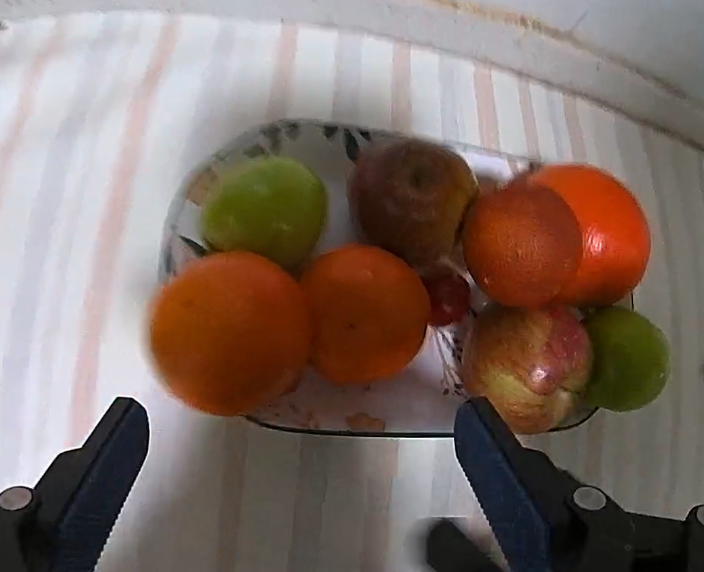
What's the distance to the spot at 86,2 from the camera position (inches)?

It's about 9.5 inches away.

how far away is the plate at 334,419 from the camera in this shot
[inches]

Somewhere near 8.3 inches.

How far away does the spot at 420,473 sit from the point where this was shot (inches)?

It's about 9.4 inches away.

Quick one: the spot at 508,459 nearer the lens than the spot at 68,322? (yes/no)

yes

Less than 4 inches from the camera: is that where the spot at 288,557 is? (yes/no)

no

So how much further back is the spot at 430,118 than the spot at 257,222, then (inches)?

Roughly 3.8 inches.

